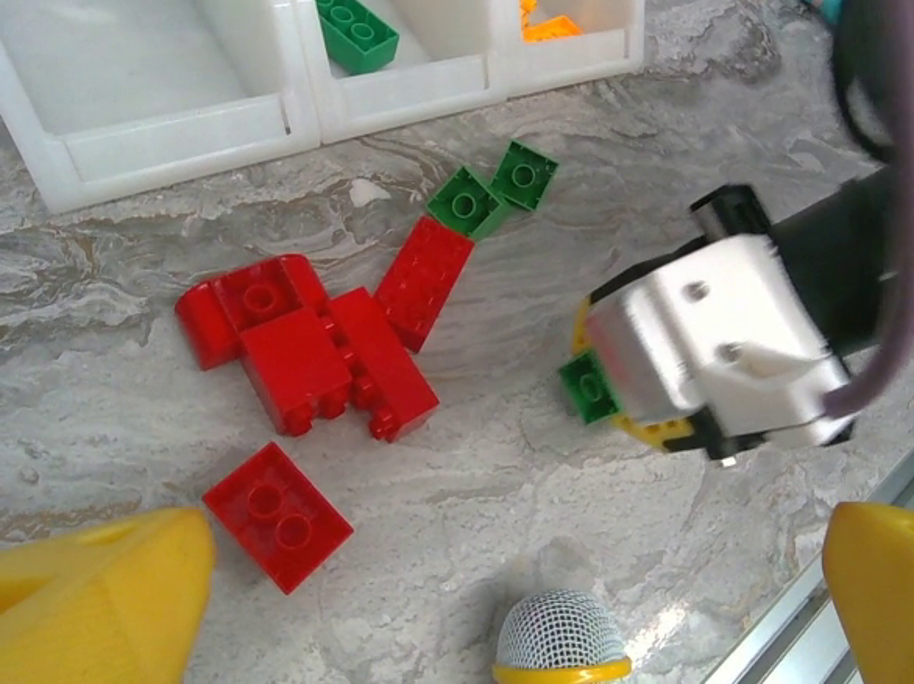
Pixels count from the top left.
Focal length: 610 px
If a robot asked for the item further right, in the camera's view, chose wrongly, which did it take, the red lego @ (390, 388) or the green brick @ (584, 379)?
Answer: The red lego
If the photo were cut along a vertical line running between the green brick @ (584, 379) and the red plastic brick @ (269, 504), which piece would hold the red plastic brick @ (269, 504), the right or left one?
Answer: Left
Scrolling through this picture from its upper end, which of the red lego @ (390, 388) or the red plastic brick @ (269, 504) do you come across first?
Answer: The red lego
